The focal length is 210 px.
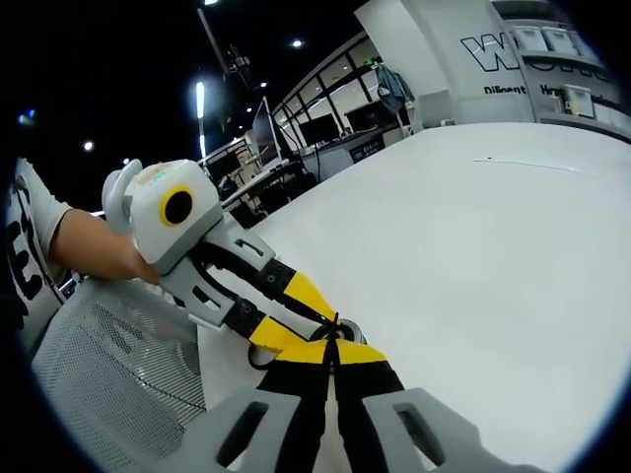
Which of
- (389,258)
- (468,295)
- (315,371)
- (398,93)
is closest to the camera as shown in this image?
(315,371)

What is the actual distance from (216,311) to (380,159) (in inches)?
26.22

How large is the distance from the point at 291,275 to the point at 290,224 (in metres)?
0.32

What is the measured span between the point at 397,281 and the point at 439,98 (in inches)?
92.37

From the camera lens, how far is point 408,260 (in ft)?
0.65

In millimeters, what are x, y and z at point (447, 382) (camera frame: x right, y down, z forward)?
(73, 84, 88)

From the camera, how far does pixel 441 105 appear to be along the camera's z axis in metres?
1.58

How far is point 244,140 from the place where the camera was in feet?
13.66

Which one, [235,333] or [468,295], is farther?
[235,333]

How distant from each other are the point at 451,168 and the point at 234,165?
3.56 meters

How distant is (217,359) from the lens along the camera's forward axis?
187 millimetres

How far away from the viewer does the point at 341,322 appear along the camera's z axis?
0.15 m

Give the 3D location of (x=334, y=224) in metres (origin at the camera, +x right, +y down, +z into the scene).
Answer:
(0.017, -0.030, 0.352)

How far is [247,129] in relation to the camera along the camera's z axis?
4107mm

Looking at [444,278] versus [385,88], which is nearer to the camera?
[444,278]

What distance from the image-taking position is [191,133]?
3199 mm

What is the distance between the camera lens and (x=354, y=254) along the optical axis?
250 mm
